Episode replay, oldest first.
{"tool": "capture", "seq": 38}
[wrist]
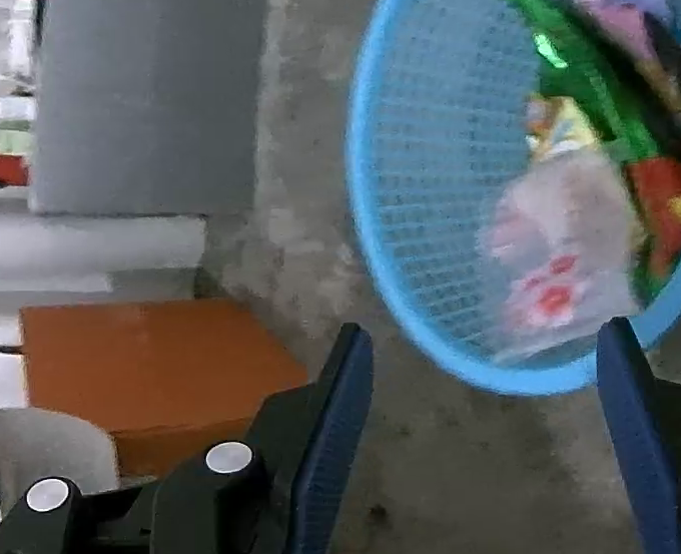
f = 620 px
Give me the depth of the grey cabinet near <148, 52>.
36.9 inches
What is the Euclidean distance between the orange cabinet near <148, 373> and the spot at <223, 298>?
13.3 inches
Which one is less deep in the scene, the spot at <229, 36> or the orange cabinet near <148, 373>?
the orange cabinet near <148, 373>
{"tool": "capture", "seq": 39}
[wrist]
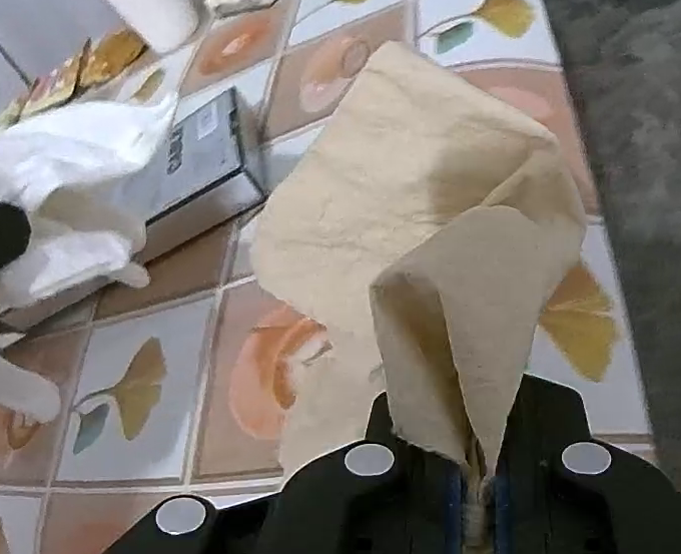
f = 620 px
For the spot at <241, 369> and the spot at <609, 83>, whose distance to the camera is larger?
the spot at <609, 83>
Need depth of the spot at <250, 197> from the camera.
12.2 inches
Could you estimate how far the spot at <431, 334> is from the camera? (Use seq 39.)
3.9 inches
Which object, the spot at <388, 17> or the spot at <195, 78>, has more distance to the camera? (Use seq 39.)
the spot at <195, 78>
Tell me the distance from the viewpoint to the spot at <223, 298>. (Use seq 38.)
45.7 inches
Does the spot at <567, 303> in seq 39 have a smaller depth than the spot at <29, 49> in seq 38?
yep
